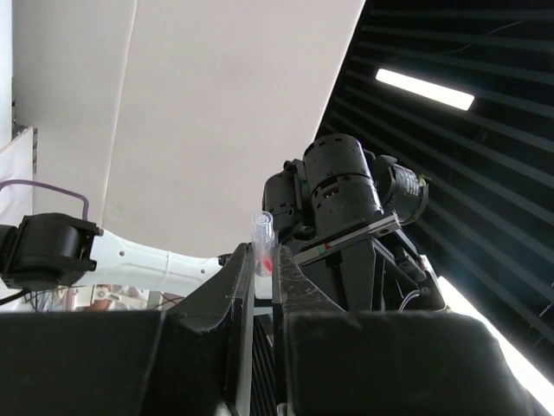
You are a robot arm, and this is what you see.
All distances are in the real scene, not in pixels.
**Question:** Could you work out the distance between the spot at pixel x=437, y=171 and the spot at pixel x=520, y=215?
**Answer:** about 772mm

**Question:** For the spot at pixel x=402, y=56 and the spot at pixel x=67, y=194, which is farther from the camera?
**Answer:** the spot at pixel x=402, y=56

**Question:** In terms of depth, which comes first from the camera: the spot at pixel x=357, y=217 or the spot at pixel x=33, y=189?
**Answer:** the spot at pixel x=357, y=217

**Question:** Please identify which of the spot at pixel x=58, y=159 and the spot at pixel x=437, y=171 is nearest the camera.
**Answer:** the spot at pixel x=58, y=159

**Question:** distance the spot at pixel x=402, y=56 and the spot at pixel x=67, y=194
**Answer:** about 3315mm

